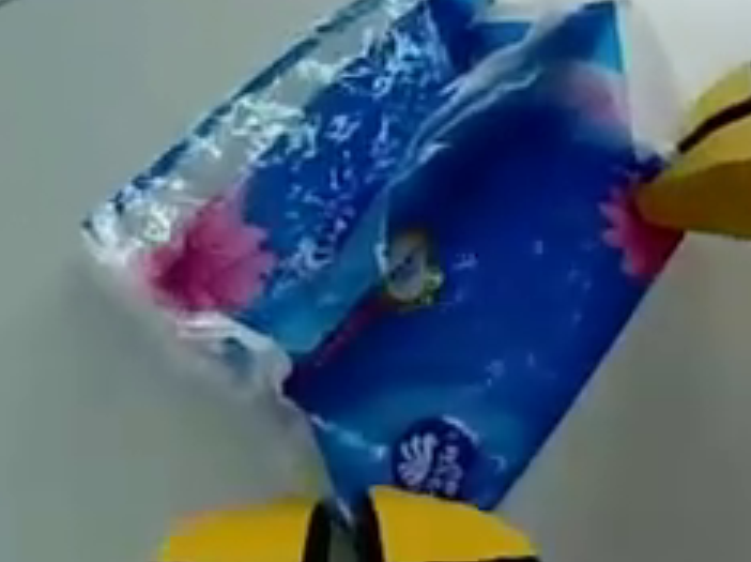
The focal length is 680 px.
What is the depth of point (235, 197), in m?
0.153
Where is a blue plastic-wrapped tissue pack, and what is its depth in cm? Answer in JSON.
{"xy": [399, 242], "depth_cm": 14.7}
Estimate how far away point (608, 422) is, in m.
0.143
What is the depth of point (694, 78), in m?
0.216
